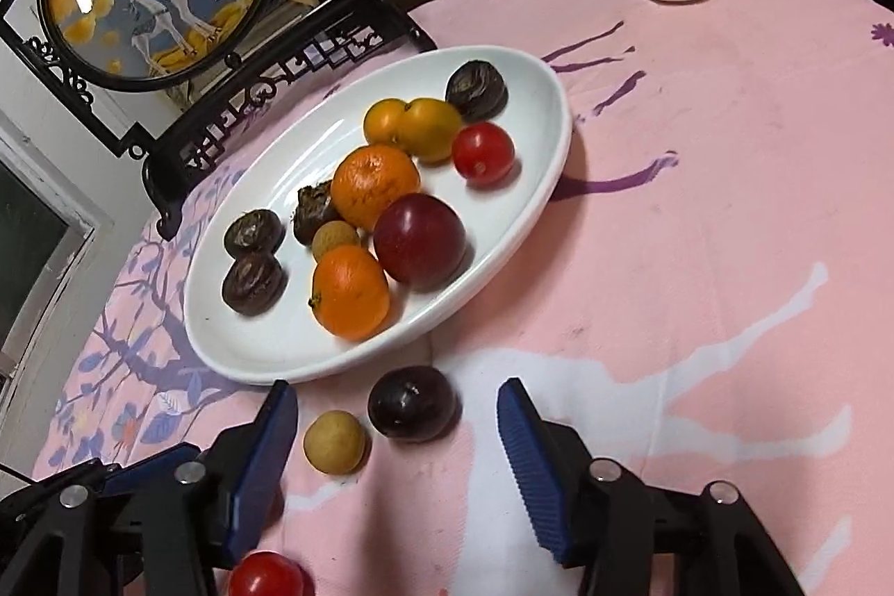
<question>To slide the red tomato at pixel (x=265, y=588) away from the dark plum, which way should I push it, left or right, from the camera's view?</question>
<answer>left</answer>
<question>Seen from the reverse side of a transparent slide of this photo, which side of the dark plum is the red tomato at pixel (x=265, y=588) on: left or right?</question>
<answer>right</answer>
